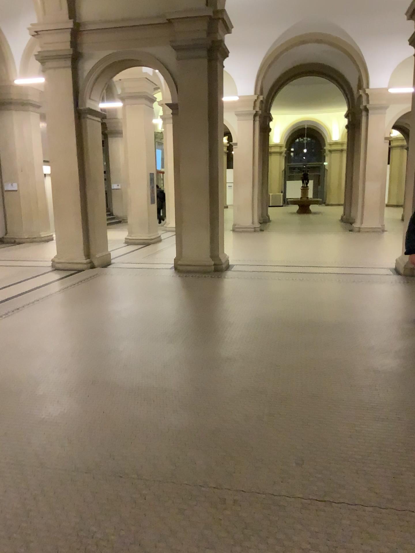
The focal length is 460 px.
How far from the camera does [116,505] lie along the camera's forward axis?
241 cm

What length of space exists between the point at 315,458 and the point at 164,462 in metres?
0.92

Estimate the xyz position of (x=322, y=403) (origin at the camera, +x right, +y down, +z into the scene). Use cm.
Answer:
(87, 101, 348)

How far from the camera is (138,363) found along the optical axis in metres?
4.34

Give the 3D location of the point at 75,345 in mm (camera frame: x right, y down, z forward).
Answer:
(-1365, 784, 4793)

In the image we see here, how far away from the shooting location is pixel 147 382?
392 cm

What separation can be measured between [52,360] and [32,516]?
2.20 metres

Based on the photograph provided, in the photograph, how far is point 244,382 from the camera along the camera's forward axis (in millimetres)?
3895

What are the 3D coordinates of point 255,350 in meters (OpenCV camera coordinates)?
(0.49, 0.80, 4.62)

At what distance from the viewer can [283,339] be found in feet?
16.1

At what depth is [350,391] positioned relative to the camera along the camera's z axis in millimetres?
3686

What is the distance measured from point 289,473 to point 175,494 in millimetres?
675

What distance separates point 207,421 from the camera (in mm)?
3264

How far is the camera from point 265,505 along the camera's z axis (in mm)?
2395

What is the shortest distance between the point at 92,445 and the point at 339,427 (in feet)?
5.42

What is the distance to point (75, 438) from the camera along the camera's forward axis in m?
3.05
